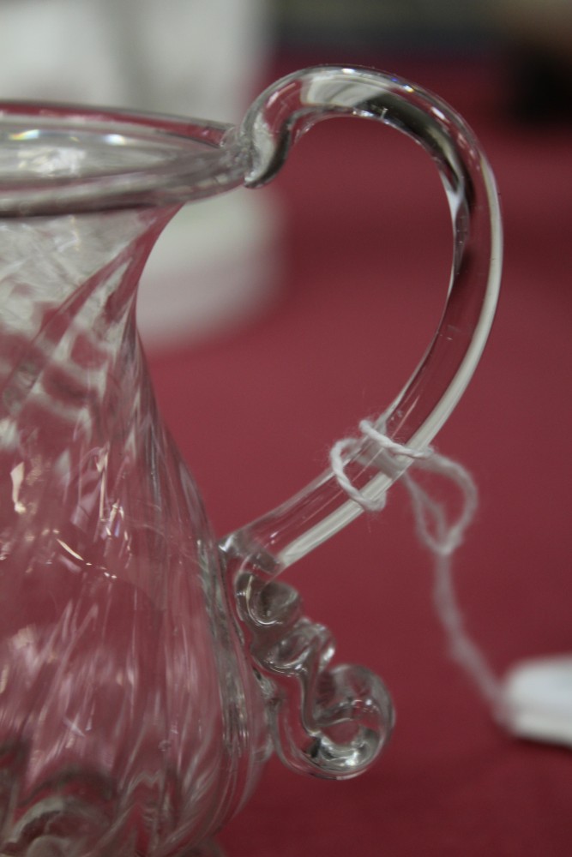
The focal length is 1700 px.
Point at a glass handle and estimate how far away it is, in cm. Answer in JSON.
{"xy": [406, 416], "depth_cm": 16.3}
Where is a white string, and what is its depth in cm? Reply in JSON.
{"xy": [428, 533], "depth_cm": 17.8}
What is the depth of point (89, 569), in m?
0.16
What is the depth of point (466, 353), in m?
0.16
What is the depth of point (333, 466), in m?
0.17
